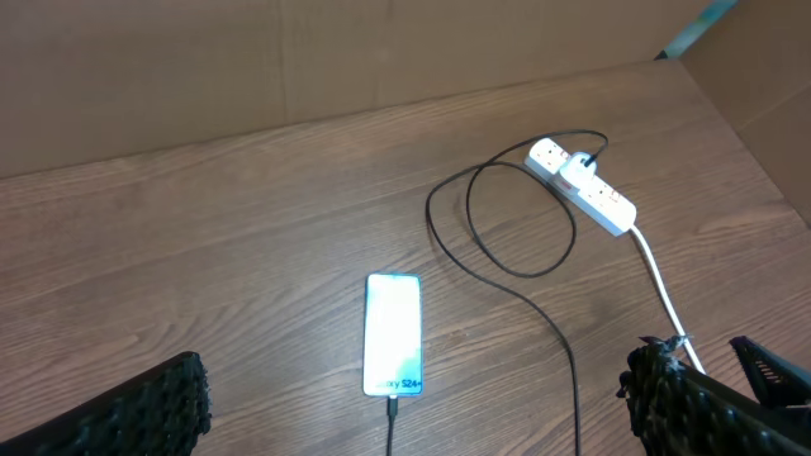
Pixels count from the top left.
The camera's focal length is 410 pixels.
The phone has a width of 7 cm.
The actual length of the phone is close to 16 cm.
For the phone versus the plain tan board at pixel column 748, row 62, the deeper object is the plain tan board.
